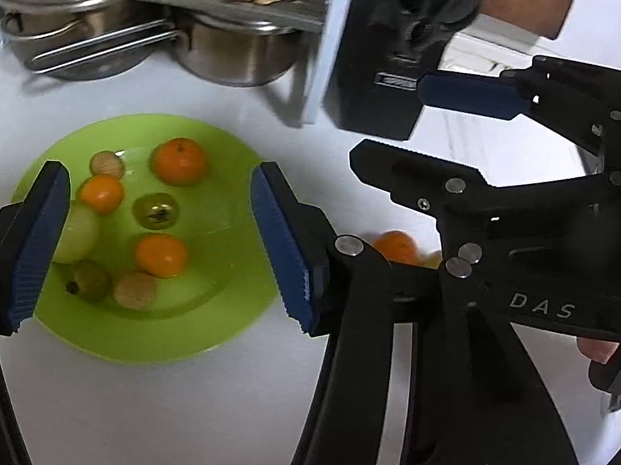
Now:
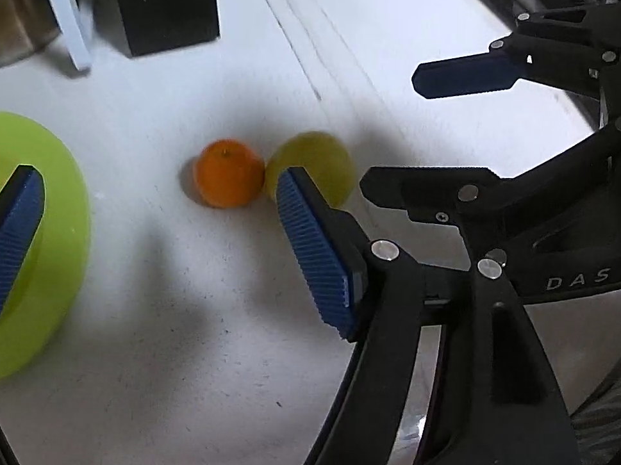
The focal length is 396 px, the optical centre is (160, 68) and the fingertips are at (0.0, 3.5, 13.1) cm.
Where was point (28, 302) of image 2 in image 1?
[202, 309]
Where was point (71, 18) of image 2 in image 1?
[321, 86]
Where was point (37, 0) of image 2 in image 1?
[277, 48]
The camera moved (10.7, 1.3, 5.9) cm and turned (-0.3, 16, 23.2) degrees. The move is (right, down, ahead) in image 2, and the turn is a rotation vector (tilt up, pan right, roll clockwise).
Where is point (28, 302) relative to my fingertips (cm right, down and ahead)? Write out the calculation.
Match in image 1: (202, 309)
Lens distortion: too large to triangulate
Estimated depth ~ 18.3 cm
Right of the camera ~ -7.3 cm
Down from the camera ~ 13.0 cm
From the fingertips = (right, down, depth) - fingertips = (-7.3, 13.0, 18.3) - (0.0, 3.5, 13.1) = (-7.3, 9.5, 5.2) cm
Between the fingers? no
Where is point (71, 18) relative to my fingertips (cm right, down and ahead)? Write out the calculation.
Match in image 1: (321, 86)
Lens distortion: too large to triangulate
Estimated depth ~ 28.5 cm
Right of the camera ~ -6.6 cm
Down from the camera ~ -3.7 cm
From the fingertips = (right, down, depth) - fingertips = (-6.6, -3.7, 28.5) - (0.0, 3.5, 13.1) = (-6.6, -7.2, 15.4) cm
Between the fingers? no
